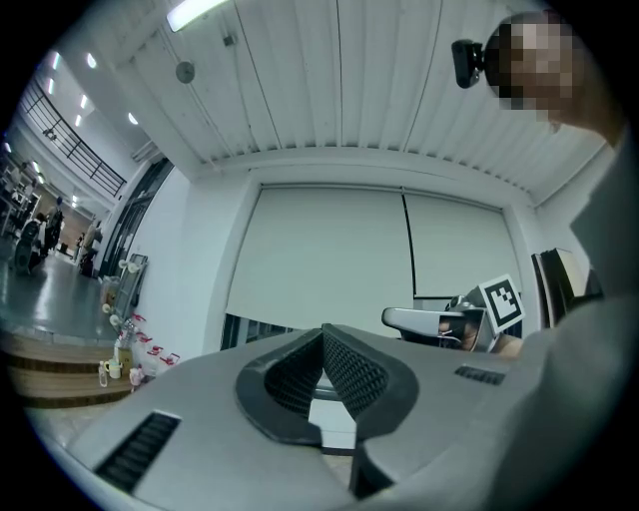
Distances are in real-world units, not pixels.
Distance (point (384, 143), point (343, 301))	1.6 metres
depth of point (343, 301)	1.1 metres
point (306, 286) depth from viewpoint	1.2 metres
